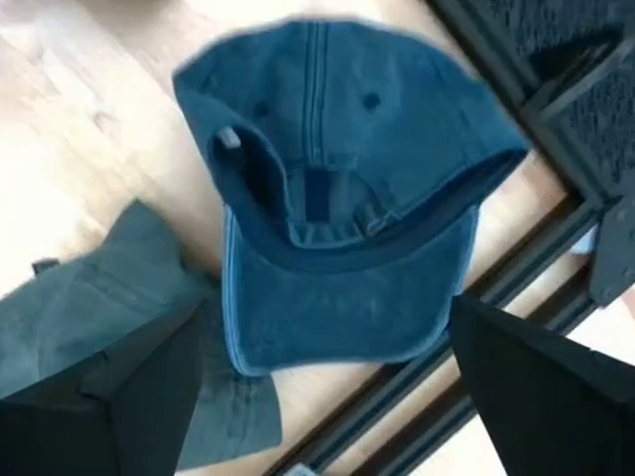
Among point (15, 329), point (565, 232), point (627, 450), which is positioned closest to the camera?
point (627, 450)

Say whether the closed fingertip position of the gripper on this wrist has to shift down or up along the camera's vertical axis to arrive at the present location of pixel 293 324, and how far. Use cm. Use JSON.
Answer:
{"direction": "down", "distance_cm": 4.1}

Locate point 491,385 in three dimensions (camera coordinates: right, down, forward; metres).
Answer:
(0.035, 0.030, 0.089)

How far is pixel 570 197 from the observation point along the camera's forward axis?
329 mm

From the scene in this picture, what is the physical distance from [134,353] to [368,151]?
22.0cm

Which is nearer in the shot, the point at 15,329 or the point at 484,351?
the point at 484,351

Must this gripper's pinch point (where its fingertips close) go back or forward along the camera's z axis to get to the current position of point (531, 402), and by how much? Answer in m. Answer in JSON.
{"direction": "back", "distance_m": 0.032}

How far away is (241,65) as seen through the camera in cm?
25.4

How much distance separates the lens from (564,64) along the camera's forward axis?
0.944ft

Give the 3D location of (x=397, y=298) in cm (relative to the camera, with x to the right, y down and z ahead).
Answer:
(5.6, 4.3, 30.6)

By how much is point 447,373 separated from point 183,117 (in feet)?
0.897

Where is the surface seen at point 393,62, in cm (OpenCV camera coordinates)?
(4.5, -10.6, 26.0)

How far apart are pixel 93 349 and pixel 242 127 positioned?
0.510ft

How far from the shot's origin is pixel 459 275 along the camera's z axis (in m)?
0.296

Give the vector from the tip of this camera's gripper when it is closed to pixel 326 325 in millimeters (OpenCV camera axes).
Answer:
(4, 43, 193)

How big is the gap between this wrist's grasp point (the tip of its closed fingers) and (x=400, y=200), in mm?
180

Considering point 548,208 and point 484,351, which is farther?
point 548,208

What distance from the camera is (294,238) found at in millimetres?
278

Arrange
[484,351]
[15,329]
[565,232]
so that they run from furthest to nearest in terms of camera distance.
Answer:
[565,232] > [15,329] > [484,351]

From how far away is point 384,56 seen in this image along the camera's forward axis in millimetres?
259

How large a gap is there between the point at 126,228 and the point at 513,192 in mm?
275

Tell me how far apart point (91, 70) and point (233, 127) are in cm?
11.3

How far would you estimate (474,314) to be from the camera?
0.309 ft

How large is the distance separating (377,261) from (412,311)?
46mm

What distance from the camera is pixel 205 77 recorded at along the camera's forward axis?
9.63 inches

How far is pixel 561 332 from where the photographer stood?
340 mm

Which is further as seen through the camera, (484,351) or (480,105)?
(480,105)
